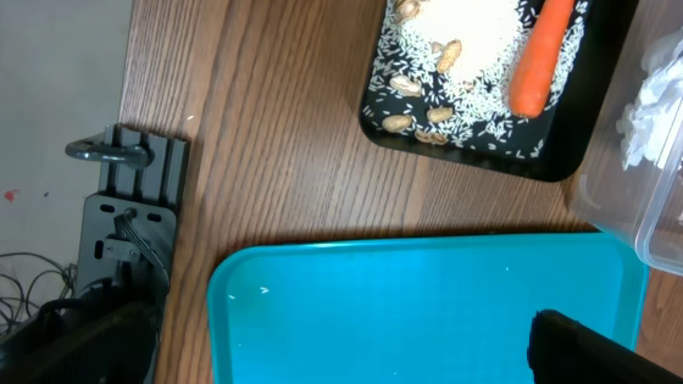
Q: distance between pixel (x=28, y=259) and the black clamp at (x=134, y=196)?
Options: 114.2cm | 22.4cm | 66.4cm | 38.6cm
114.2cm

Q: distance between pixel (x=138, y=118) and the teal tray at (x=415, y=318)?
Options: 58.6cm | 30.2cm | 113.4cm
30.2cm

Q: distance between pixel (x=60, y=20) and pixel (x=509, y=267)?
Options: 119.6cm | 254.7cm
119.6cm

